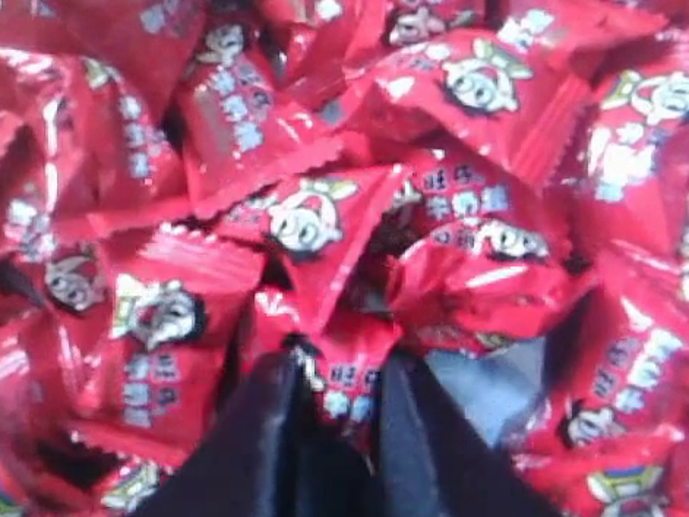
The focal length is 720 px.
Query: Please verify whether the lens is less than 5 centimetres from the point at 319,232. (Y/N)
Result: N
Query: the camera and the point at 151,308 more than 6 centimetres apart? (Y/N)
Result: Y
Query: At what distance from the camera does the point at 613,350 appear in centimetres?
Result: 11 centimetres
